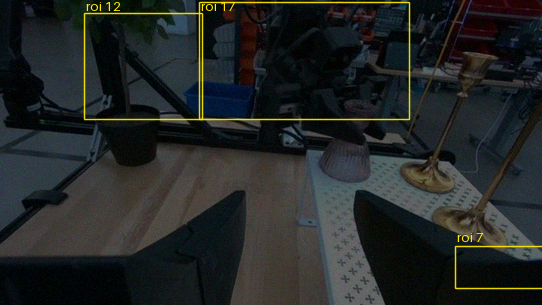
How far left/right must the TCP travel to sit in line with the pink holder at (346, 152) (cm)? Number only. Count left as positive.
-8
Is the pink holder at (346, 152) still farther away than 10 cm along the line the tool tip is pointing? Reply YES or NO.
YES
